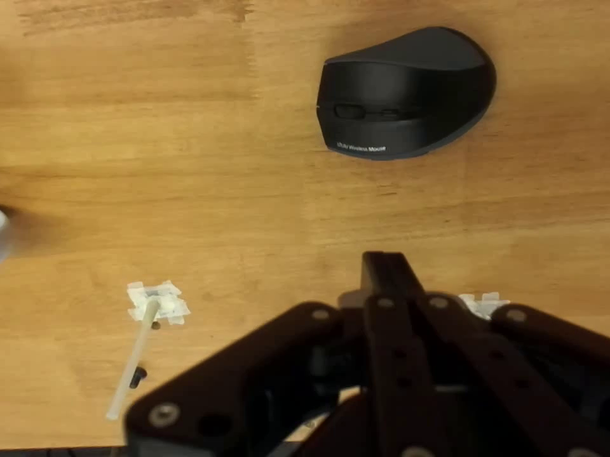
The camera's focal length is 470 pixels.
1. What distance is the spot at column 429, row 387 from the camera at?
That's 0.088 meters.
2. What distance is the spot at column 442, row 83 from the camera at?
That's 0.254 meters.
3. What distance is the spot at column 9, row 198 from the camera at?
That's 0.326 meters.
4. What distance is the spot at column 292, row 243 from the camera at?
That's 0.341 meters.
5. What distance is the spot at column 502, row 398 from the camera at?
That's 0.085 meters.
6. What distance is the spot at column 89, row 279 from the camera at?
That's 0.359 meters.
